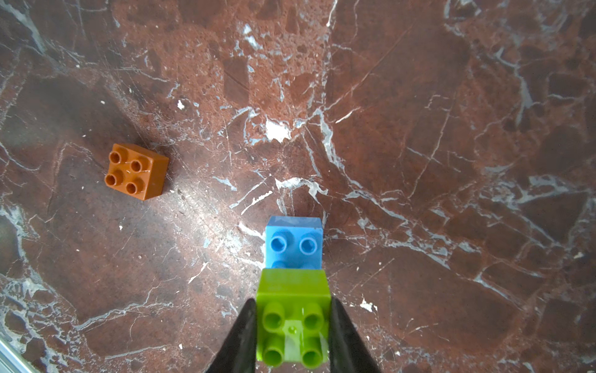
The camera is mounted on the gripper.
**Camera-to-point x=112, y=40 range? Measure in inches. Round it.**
6

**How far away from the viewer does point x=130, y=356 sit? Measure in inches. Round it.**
8

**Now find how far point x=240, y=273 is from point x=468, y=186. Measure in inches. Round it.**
8

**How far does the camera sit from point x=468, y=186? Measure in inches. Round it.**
6

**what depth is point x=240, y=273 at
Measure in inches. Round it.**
7

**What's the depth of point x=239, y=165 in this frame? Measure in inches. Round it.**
7

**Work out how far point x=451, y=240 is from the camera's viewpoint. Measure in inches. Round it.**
7

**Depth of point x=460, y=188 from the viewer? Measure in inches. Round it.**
6

